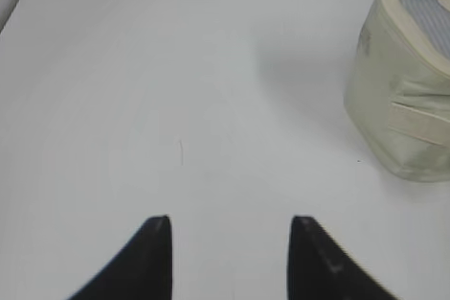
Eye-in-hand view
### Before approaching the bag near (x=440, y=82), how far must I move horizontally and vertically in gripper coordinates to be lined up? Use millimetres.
It's 177 millimetres right and 35 millimetres down.

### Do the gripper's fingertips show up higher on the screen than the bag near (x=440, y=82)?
No.

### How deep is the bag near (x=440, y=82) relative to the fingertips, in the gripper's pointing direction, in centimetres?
Approximately 27.5 centimetres.

